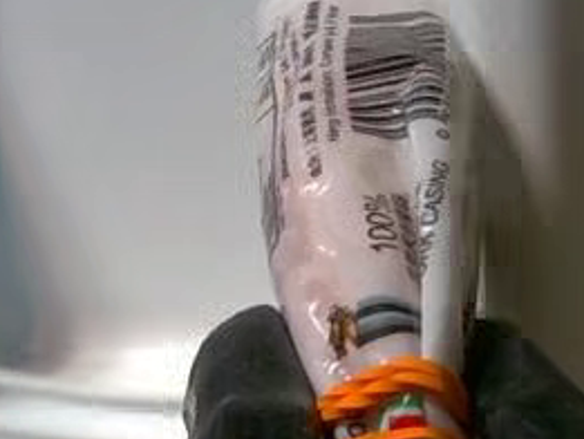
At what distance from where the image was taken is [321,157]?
0.295ft

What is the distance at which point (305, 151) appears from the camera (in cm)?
9.2

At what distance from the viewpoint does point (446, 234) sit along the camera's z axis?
0.273 feet

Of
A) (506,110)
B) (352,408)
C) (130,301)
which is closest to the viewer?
(352,408)

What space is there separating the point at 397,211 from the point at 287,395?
0.83 inches

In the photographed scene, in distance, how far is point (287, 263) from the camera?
0.09 metres

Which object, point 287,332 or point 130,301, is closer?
point 287,332

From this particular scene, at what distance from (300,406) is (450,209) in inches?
1.00

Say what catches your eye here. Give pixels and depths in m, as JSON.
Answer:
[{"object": "rubber-banded packet", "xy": [374, 193], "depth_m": 0.085}]

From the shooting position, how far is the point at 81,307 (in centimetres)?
23.2

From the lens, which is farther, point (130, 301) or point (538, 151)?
point (130, 301)

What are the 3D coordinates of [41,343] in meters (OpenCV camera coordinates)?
(-0.067, 0.033, 0.240)

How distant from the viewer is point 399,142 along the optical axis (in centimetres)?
9.0

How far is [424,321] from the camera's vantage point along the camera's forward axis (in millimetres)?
77

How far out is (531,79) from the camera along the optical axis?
107mm

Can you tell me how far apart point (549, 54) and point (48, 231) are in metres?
0.16

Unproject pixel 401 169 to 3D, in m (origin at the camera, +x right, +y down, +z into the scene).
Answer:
(0.011, -0.005, 0.088)

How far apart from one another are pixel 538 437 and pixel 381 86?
1.67 inches
